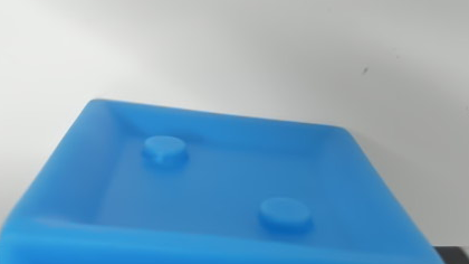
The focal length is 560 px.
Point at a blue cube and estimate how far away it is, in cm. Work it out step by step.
Location: (180, 243)
Edge pixels: (0, 238), (424, 238)
Size in pixels = 424 − 0 = 424 px
Real size ≈ 5.5 cm
Depth = focal length × real size / size in pixels = 560 × 5.5 / 424 = 7.3 cm
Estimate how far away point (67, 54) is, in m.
0.11
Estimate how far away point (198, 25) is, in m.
0.11
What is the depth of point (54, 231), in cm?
6.9
